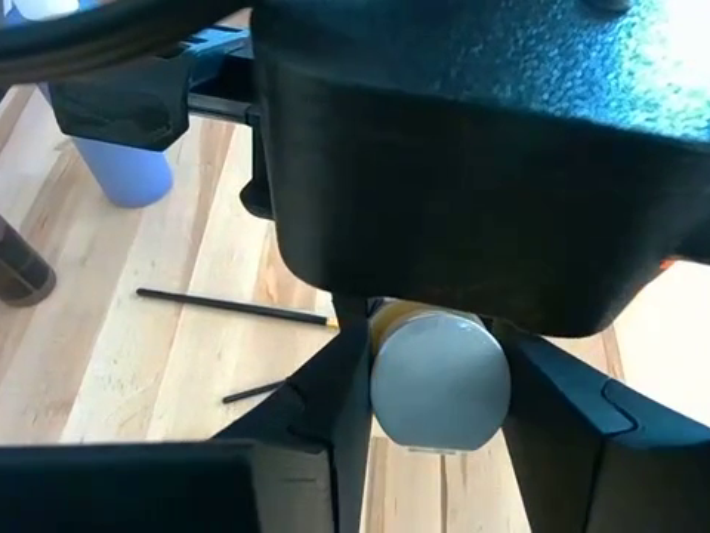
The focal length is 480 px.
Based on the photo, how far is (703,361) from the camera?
0.328 meters

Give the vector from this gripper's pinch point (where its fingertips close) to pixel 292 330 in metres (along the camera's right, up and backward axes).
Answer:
(-0.061, -0.025, -0.218)

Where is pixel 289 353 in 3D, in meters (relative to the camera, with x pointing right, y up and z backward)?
(-0.042, -0.056, -0.319)

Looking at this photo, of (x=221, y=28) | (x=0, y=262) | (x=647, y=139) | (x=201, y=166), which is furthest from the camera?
(x=201, y=166)

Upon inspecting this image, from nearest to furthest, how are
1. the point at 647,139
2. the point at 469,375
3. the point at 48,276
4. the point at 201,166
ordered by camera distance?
the point at 647,139, the point at 469,375, the point at 48,276, the point at 201,166

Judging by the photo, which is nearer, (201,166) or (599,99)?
(599,99)

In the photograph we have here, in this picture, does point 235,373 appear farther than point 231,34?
Yes

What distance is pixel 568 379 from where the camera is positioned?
0.074 metres

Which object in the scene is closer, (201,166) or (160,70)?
(160,70)

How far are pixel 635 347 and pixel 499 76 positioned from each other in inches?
14.01

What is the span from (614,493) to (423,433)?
0.037 meters

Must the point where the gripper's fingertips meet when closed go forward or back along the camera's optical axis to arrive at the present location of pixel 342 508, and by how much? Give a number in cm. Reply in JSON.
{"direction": "back", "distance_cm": 3.6}

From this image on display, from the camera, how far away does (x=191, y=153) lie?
15.62 inches

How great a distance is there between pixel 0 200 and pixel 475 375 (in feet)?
1.300

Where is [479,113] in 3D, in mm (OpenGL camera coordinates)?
(11, 13, -41)

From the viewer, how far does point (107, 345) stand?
12.43 inches

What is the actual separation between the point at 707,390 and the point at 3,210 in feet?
1.693

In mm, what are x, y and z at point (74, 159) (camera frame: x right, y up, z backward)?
(-215, 83, -387)

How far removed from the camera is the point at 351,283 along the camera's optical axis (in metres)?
0.061

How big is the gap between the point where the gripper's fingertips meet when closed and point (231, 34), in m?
0.088

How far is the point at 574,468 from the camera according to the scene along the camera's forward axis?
69 mm

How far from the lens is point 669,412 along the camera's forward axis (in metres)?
0.062

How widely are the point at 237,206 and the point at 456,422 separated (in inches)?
12.33

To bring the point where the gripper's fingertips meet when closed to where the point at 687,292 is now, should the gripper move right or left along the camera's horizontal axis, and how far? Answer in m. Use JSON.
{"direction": "right", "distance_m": 0.243}

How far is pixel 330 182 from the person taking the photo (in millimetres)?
51

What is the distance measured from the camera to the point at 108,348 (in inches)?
12.39

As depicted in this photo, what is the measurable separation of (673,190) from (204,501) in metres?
0.047
